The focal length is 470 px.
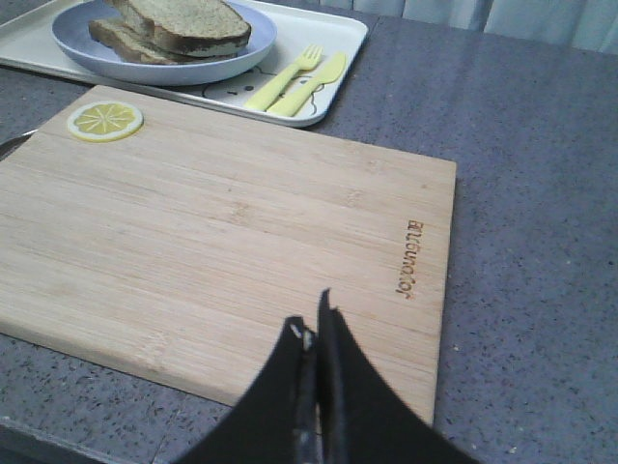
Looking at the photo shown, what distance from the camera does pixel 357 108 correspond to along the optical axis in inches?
18.88

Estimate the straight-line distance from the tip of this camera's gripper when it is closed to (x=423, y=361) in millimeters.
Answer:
154

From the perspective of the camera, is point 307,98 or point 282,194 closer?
point 282,194

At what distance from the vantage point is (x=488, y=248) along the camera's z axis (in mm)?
343

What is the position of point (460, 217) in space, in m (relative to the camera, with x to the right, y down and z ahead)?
(0.118, -0.002, 0.366)

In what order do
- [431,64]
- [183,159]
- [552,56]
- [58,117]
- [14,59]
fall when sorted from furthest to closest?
1. [552,56]
2. [431,64]
3. [14,59]
4. [58,117]
5. [183,159]

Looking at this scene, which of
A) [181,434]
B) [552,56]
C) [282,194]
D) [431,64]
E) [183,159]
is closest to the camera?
[181,434]

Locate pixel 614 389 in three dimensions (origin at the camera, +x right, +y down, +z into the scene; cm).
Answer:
(17.3, 9.4, 26.8)

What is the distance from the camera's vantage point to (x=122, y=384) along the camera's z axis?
0.817 feet

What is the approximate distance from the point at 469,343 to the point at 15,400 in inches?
9.68

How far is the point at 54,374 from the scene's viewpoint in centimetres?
25.0

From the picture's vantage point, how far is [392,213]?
337mm

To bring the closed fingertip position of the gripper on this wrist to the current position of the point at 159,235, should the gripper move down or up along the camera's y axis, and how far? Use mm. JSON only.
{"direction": "up", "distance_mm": 23}

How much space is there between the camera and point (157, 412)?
0.786 feet

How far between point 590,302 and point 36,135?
1.372ft

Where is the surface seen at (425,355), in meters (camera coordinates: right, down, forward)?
(0.064, 0.072, 0.255)

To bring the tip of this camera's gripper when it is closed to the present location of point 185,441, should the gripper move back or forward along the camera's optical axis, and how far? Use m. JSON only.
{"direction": "forward", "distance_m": 0.114}

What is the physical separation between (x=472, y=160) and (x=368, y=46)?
0.25 meters

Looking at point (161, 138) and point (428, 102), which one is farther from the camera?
point (428, 102)

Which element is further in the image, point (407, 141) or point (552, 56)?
point (552, 56)

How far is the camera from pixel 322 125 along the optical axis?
450 millimetres

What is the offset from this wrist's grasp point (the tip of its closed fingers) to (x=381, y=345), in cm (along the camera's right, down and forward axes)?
(3.8, 3.5, 14.1)

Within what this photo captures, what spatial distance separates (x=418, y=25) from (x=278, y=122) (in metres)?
0.35

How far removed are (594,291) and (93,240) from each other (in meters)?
0.33

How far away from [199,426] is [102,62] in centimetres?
33.4

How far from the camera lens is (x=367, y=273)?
0.29 meters

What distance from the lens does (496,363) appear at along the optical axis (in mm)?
274
